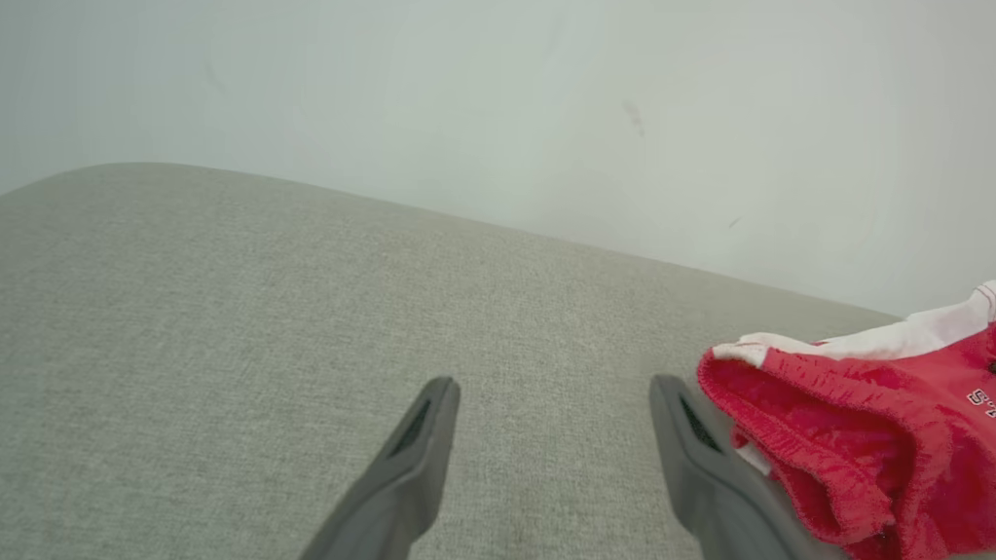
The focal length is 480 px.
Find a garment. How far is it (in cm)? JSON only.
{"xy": [942, 460], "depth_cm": 15.2}
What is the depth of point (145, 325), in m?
0.203
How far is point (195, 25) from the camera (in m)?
0.436
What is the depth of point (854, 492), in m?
0.152
